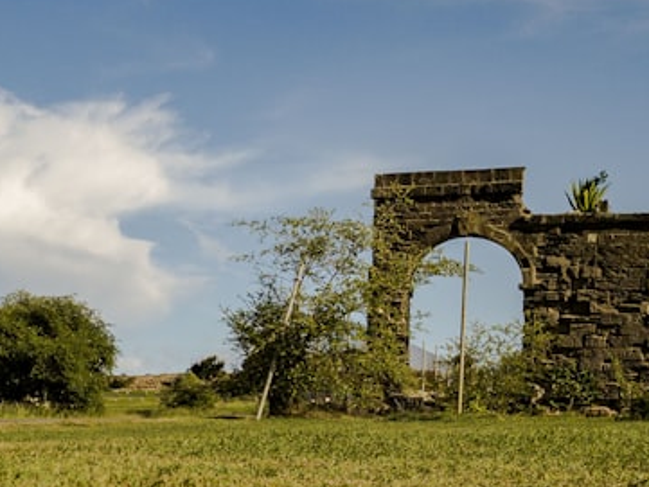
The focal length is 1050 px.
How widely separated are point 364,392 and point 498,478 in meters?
16.2

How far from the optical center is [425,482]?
4.36 m

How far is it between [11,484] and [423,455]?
351cm

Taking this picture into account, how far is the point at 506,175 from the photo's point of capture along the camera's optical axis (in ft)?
77.1

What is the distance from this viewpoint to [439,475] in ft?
15.8

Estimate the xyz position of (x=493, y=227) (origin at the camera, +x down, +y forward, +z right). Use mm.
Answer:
(-292, 23418, 3449)

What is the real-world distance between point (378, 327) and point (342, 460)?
52.3ft

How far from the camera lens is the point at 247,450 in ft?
22.9

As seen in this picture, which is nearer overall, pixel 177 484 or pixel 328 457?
pixel 177 484

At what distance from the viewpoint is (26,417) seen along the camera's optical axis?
18618 mm

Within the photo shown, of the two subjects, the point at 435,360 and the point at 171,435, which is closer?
the point at 171,435

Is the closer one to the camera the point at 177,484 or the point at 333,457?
the point at 177,484

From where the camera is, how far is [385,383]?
21.5 meters

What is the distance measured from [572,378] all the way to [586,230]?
10.2 ft

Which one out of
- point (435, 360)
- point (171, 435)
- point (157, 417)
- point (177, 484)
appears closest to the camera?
point (177, 484)

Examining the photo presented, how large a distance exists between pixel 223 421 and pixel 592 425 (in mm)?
5540

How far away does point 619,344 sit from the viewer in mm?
22429

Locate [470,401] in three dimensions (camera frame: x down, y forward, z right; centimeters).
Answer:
(316, 2149, 279)

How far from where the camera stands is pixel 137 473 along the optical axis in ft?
14.0

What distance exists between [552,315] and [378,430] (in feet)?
39.3

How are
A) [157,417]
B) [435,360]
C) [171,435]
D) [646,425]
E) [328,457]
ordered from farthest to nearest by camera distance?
[435,360] > [157,417] > [646,425] > [171,435] > [328,457]

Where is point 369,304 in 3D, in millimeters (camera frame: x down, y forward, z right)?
(1253, 21605, 845)

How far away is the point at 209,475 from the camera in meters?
4.32
